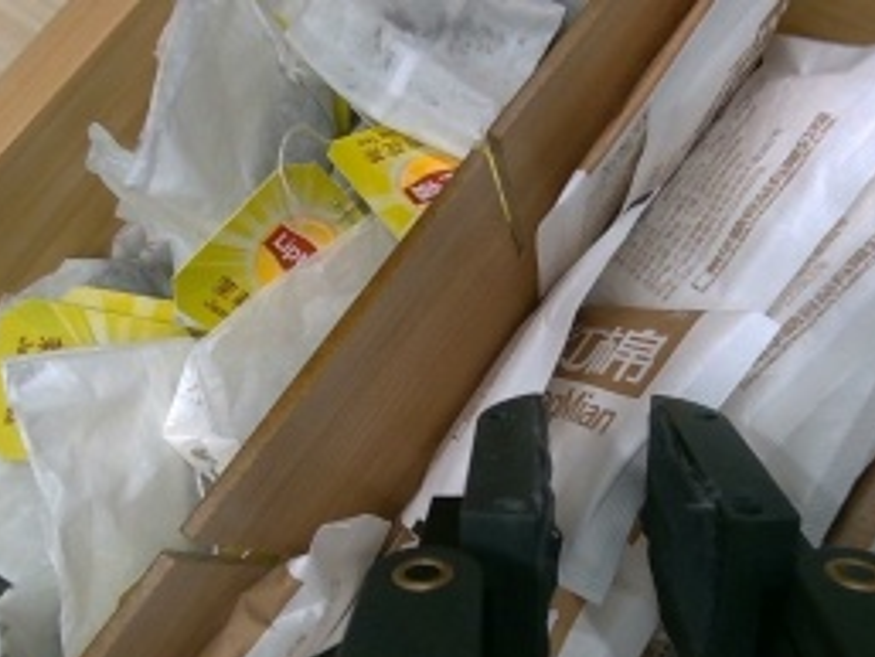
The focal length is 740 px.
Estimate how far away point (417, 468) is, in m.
0.134
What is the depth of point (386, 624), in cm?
6.4
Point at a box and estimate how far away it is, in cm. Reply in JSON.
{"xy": [1, 209], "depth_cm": 12.3}
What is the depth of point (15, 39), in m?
0.225
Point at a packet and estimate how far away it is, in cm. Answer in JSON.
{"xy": [818, 117], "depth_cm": 12.1}
